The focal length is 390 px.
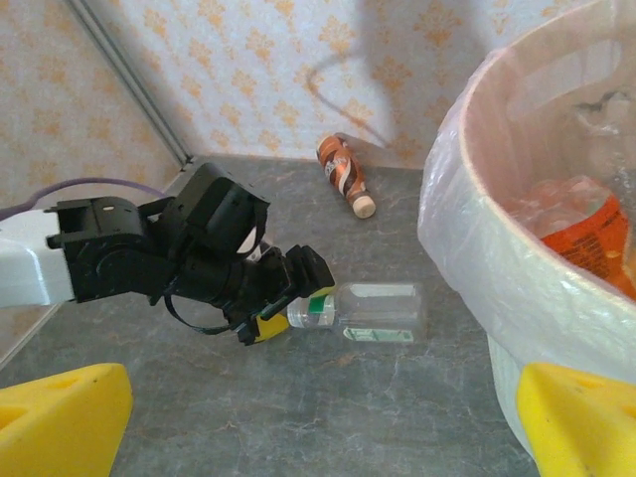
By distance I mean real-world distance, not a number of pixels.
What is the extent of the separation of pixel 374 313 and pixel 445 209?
25.9cm

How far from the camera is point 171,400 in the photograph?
0.489 meters

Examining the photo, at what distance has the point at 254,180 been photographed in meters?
0.765

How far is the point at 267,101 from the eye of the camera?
0.702 metres

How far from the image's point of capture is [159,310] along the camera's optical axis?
0.603m

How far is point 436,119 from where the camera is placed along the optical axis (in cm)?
56.8

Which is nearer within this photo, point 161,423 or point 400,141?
point 161,423

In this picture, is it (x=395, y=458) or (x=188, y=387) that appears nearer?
(x=395, y=458)

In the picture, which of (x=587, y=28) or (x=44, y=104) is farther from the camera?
(x=44, y=104)

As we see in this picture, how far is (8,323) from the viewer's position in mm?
705

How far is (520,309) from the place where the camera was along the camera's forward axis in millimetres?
163

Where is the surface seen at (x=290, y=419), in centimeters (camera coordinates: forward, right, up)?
(42.8, -3.5, -20.4)

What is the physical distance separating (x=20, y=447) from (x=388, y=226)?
537mm

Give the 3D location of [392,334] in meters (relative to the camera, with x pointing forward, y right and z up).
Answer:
(0.437, 0.079, -0.112)

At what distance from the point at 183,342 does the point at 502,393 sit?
16.16 inches

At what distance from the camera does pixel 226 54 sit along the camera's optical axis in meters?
0.664

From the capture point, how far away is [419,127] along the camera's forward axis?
59.3 centimetres

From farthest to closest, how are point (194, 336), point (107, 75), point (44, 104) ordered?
point (107, 75), point (44, 104), point (194, 336)

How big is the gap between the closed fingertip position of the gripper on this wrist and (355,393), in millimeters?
362

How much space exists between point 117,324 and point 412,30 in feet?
1.993

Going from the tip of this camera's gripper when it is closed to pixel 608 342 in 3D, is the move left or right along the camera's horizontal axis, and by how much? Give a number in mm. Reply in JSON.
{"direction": "right", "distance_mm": 97}

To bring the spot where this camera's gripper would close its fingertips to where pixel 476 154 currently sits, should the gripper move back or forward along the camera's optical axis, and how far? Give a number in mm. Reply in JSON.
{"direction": "forward", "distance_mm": 107}

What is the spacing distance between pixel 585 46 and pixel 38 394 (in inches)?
12.87

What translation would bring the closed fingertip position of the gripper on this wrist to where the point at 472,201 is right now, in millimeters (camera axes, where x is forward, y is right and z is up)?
(76, 65, 50)

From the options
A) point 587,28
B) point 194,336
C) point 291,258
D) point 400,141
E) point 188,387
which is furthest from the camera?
point 400,141

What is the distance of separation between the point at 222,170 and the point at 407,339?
0.274 meters

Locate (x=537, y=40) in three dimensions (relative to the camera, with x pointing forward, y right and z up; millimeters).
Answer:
(241, 135, 122)
